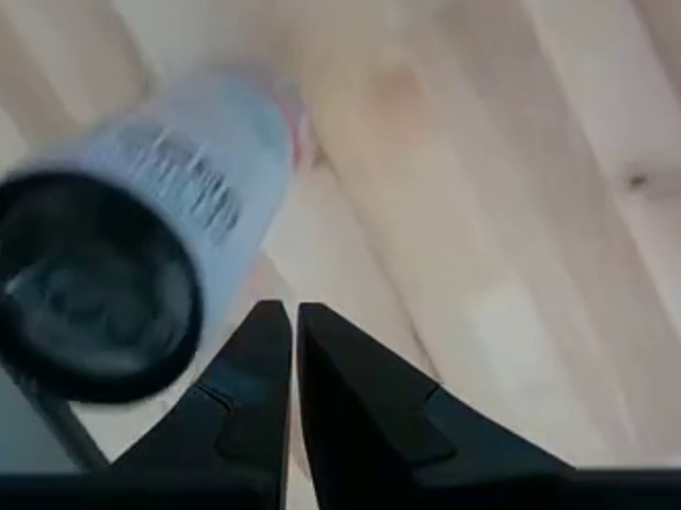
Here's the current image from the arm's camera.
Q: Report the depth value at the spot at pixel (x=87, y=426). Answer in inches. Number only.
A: 13.6
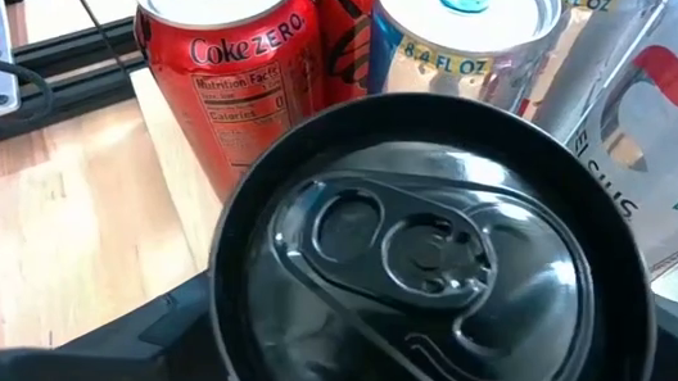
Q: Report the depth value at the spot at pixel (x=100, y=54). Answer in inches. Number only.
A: 13.9
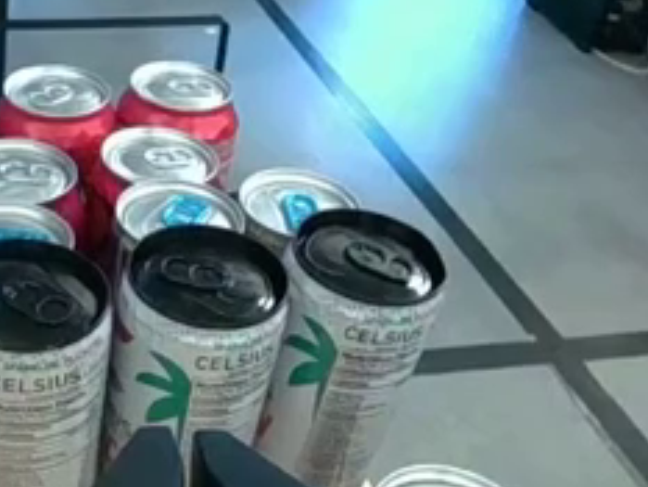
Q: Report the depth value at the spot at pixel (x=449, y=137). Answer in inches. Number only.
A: 108.7
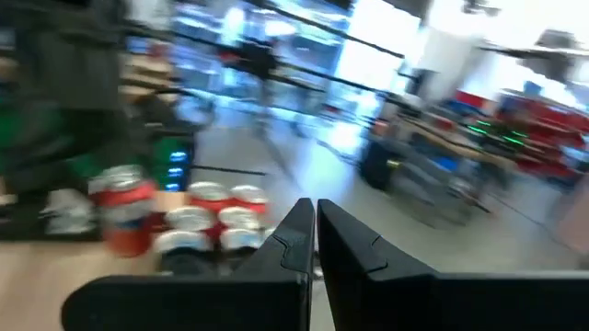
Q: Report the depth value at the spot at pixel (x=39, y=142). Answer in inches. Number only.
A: 11.9
